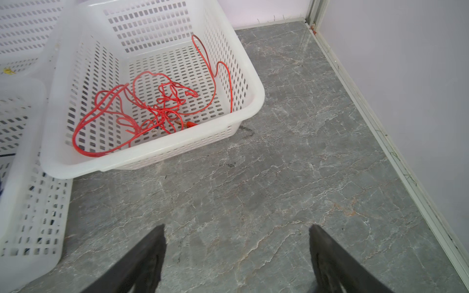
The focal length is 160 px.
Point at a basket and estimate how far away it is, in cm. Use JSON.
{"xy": [124, 38], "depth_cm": 36.5}
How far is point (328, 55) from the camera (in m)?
0.408
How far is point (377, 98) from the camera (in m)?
0.339
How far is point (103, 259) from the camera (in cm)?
22.3
